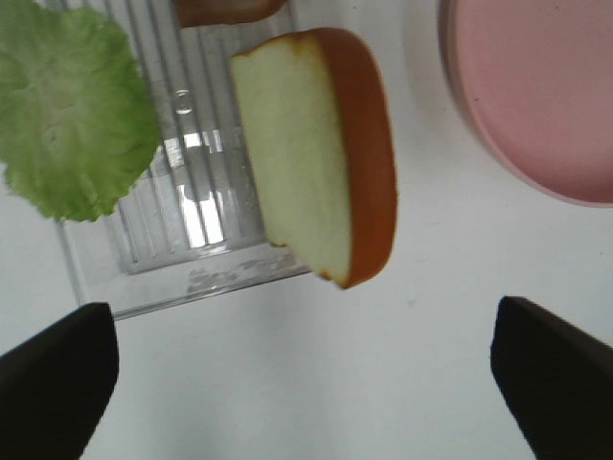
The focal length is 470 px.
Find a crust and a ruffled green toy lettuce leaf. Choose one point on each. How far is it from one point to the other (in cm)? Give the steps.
Crust: pixel (354, 71), depth ≈ 16.0 cm
Ruffled green toy lettuce leaf: pixel (79, 129), depth ≈ 25.2 cm
Gap in the image plane ≈ 13.6 cm
Depth gap = 25.2 - 16.0 = 9.2 cm
Total distance = √(gap in the image plane² + depth gap²) = √(13.6² + 9.2²) = 16.4 cm
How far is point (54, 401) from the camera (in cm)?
9.3
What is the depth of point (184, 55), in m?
0.27
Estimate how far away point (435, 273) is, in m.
0.31
